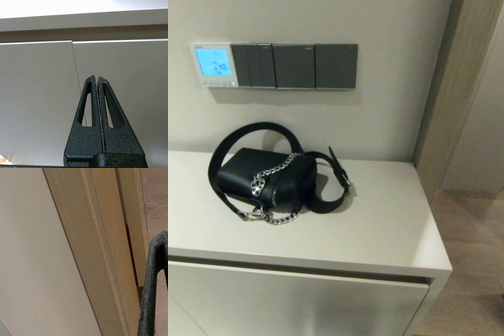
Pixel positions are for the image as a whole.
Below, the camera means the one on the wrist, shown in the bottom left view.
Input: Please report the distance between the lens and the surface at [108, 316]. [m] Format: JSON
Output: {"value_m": 0.485}
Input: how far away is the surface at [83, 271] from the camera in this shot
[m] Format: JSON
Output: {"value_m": 0.413}
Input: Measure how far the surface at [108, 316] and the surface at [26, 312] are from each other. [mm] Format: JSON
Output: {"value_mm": 219}
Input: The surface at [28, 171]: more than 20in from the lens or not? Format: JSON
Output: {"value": false}
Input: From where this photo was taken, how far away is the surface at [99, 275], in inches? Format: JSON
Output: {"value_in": 16.3}
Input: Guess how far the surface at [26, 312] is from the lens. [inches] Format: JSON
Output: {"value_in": 11.4}
